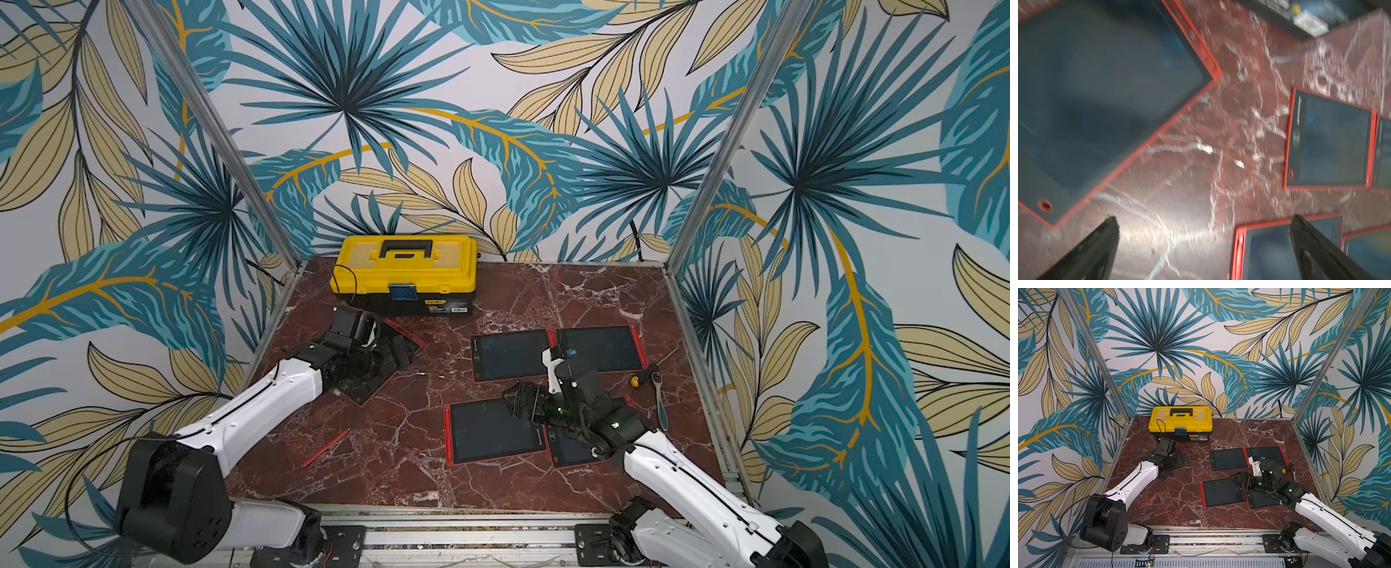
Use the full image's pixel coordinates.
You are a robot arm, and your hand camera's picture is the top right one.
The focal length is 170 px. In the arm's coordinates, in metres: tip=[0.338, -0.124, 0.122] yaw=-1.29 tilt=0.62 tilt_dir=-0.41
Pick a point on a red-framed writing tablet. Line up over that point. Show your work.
Red-framed writing tablet: pixel (1078, 91)
Going straight down, the gripper lands at: (1164, 173)
Offset right in the image ~ -0.078 m
Offset up in the image ~ 0.080 m
Image right, in the arm's axes = (cos(yaw), sin(yaw)) = (cos(-1.29), sin(-1.29)) = (0.277, -0.961)
Image up, in the arm's axes = (-sin(yaw), cos(yaw)) = (0.961, 0.277)
Move = offset right * image right + offset up * image up = -0.078 * (0.277, -0.961) + 0.080 * (0.961, 0.277) = (0.055, 0.097) m
Target = tip + move = (0.338, -0.124) + (0.055, 0.097) = (0.393, -0.027) m
Length of the move = sqrt(0.055**2 + 0.097**2) = 0.112 m
Lined up before the move (within 0.02 m)? 0.112 >= 0.02, so no
